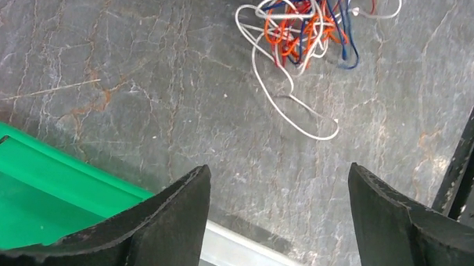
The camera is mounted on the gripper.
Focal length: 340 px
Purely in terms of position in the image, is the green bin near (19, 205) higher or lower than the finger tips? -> Lower.
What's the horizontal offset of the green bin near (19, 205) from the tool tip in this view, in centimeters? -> 18.4 centimeters to the left.
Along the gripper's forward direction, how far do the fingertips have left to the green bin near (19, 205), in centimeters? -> 3.1 centimeters.
